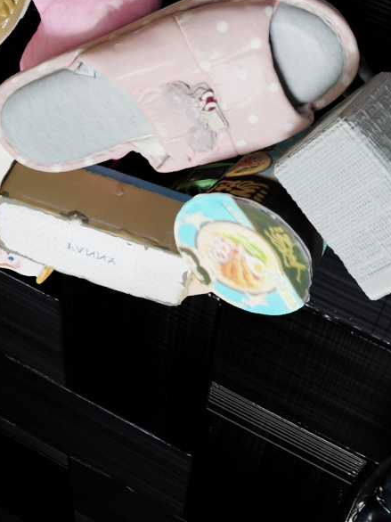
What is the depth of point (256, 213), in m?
0.557
